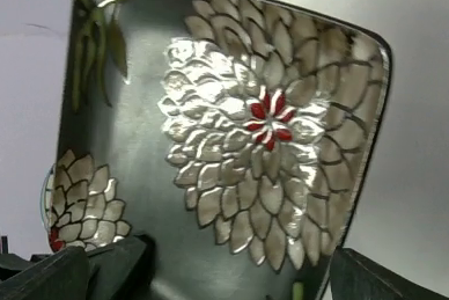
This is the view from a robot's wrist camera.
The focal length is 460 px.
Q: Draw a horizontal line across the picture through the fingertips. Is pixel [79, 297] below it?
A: Yes.
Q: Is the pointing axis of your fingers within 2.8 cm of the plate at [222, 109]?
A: Yes.
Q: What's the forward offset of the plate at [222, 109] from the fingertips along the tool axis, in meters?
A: 0.088 m.
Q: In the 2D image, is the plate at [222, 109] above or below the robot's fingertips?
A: Above.
